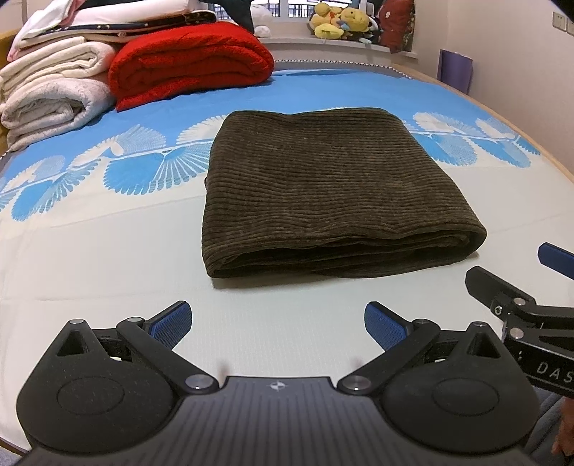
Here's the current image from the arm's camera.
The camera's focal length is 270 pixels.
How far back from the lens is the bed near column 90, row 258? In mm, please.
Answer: Roughly 289 millimeters
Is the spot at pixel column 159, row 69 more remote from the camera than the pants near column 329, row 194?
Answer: Yes
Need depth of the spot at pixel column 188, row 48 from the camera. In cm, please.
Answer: Roughly 65.2 centimeters
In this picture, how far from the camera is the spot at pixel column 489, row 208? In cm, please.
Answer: Roughly 36.2 centimeters
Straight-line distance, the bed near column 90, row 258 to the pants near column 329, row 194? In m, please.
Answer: Roughly 0.316 meters
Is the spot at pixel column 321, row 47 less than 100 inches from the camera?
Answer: Yes
